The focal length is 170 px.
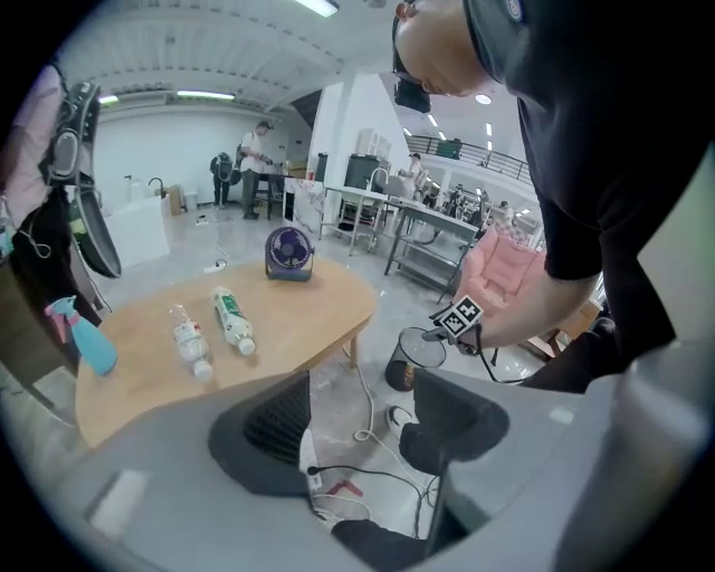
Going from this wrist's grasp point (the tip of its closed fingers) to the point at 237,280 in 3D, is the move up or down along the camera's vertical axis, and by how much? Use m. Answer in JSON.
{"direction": "up", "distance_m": 0.083}

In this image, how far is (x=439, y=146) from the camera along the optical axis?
5.104 meters

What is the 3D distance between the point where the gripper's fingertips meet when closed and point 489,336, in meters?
0.395

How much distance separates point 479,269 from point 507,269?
330 mm

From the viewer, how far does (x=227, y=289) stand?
1.284 ft

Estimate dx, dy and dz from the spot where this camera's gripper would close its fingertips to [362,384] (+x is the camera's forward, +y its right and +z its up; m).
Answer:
(0.658, 0.009, -0.417)

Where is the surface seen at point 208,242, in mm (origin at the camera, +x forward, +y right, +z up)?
(1643, -1858, 575)

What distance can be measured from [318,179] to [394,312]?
2691 millimetres

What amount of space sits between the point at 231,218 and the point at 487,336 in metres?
3.812

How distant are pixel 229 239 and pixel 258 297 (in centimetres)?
202.0

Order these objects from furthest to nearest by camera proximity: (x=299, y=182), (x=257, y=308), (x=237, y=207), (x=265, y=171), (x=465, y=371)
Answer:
(x=237, y=207) > (x=265, y=171) > (x=299, y=182) > (x=465, y=371) > (x=257, y=308)

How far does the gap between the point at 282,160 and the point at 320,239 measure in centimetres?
402.3

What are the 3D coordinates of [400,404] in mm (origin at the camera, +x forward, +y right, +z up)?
(706, 198, -554)

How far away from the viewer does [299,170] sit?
9.490 ft

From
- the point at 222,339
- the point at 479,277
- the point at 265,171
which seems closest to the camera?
the point at 222,339

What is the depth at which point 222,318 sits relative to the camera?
1.045ft

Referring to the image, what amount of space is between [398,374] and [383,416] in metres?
0.201

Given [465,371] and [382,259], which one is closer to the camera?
[465,371]

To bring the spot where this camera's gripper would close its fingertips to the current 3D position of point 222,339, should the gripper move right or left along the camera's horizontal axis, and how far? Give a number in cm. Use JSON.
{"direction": "left", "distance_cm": 32.8}

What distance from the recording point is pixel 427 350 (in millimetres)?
777

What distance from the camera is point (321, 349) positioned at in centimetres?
38.2

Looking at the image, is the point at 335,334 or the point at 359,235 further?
the point at 359,235

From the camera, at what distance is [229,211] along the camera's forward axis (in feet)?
9.907

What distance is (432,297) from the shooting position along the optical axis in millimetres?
1658

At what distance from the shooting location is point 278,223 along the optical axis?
2.730 meters

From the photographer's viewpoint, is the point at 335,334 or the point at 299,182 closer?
the point at 335,334

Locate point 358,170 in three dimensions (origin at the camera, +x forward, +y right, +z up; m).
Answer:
(2.209, -0.014, 1.771)
